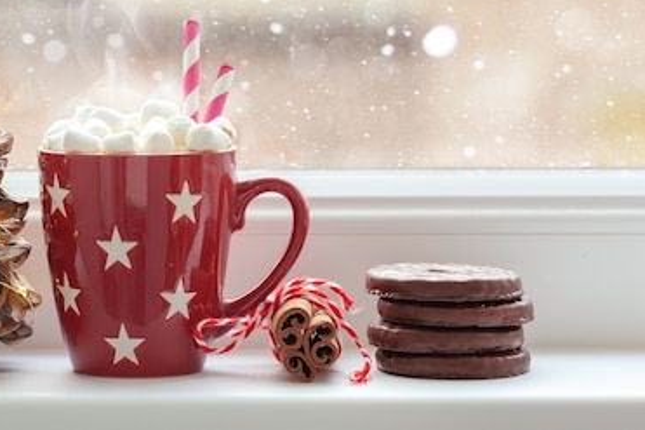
* **the red mug depth:** 97.7 cm
* **the point at x=256, y=25 range from camera:** 111.5 cm
* **line length the chocolate sandwich cookie at x=442, y=340 to the point at x=315, y=68:** 19.4 cm
* **camera-to-chocolate sandwich cookie at x=442, y=340 distance:** 96.4 cm
